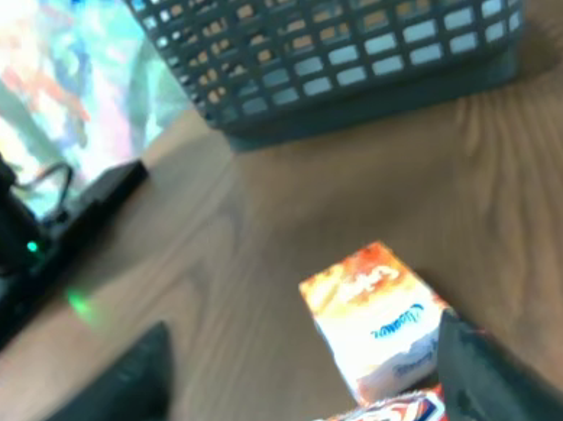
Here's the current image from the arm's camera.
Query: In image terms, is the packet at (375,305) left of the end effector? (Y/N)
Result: N.
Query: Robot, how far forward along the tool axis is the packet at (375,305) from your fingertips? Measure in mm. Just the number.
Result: 102
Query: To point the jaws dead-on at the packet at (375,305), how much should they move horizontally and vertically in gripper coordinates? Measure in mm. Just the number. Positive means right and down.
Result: [36, 70]
